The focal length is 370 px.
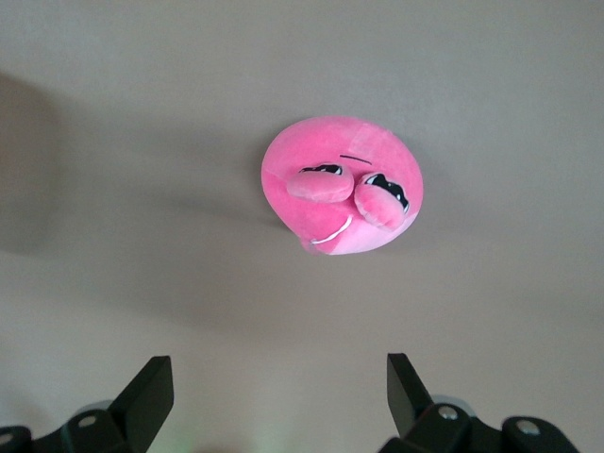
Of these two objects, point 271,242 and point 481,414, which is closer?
point 271,242

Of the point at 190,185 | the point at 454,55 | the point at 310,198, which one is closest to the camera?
the point at 310,198

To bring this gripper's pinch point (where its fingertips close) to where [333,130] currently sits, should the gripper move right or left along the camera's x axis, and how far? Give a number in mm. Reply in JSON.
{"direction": "right", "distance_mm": 42}

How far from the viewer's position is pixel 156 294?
22.42 inches

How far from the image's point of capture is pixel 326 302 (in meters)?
0.555

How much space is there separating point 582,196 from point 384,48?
1.089ft

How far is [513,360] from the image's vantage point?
0.563 metres

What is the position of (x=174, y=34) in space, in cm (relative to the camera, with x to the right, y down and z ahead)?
(-16.6, -24.7, 46.1)

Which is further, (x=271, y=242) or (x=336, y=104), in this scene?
(x=271, y=242)

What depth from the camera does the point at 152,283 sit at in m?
0.564

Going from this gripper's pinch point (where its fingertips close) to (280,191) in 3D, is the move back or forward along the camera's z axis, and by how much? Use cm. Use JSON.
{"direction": "forward", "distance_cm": 22.9}

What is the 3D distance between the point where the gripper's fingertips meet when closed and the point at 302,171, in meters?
0.218

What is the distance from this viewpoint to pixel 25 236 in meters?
0.554

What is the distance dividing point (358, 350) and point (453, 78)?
413 millimetres

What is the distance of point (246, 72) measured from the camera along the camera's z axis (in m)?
0.469

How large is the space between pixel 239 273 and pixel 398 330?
0.260m

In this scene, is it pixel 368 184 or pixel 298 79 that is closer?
pixel 368 184

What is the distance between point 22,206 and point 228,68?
0.375m

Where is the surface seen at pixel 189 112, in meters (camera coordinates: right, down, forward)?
(-0.154, -0.155, 0.488)

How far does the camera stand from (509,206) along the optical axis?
1.631ft

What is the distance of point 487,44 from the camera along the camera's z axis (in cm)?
44.4

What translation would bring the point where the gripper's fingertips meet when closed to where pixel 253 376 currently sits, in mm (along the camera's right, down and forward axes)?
(-73, 185, 437)

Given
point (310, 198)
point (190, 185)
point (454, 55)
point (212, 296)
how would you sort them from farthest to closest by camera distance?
point (212, 296)
point (190, 185)
point (454, 55)
point (310, 198)

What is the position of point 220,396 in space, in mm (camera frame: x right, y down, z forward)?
(-142, 287, 617)

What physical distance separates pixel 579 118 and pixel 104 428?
0.577 m

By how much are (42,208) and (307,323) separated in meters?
0.433

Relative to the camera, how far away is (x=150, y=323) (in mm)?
585
